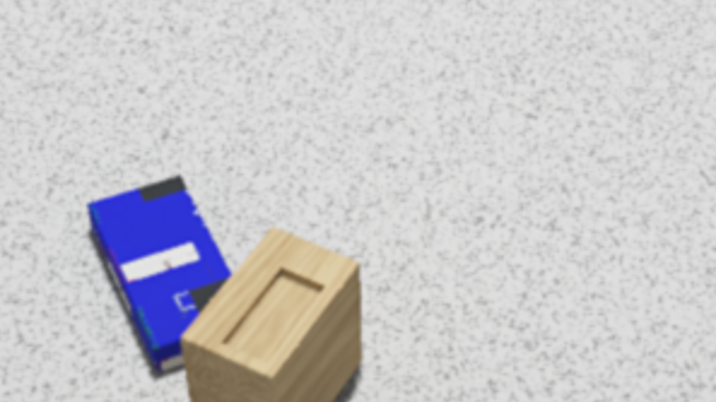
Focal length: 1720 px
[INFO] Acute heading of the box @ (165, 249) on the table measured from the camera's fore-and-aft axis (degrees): 23
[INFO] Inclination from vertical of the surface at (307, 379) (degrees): 0
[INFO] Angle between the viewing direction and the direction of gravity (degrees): 44
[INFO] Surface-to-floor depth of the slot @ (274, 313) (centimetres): 0.5
